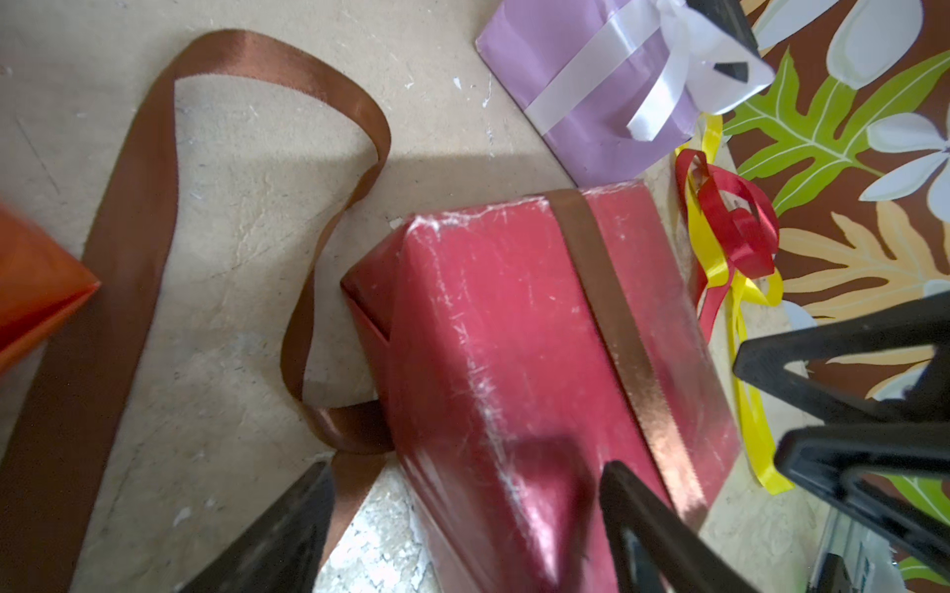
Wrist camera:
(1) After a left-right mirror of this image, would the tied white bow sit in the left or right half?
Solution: left
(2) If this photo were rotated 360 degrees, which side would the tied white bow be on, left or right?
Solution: right
